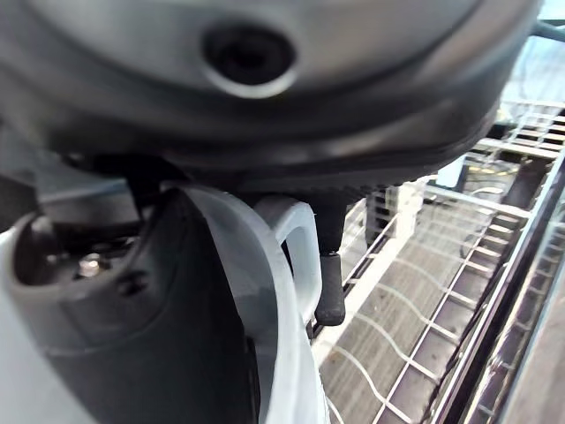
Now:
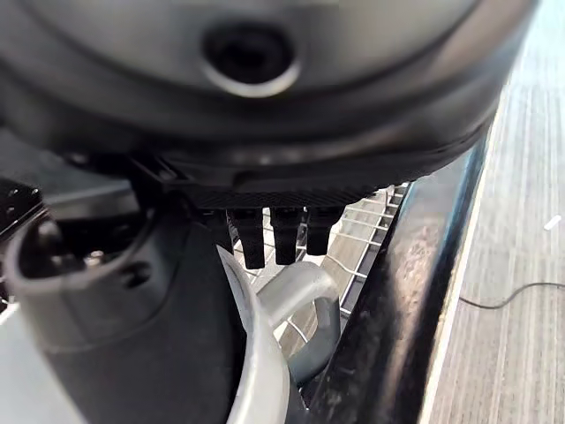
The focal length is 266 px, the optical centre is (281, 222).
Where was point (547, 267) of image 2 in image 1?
out of view
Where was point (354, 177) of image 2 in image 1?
on the gripper
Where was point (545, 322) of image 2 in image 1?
out of view
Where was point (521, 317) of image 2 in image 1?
out of view
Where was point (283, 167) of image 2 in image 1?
on the gripper
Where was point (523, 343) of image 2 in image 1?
out of view
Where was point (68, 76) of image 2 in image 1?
on the gripper
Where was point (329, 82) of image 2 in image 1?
on the gripper
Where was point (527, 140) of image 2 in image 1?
out of view
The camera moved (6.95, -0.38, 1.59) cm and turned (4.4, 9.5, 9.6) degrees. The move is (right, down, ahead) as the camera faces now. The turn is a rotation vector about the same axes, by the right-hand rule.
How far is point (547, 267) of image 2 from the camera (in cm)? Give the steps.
Match in image 1: out of view, so can't triangulate
Estimated depth ≈ 70.1 cm
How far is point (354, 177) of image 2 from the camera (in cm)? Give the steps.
Match in image 1: it moves with the camera, so can't triangulate
Estimated depth ≈ 6.8 cm
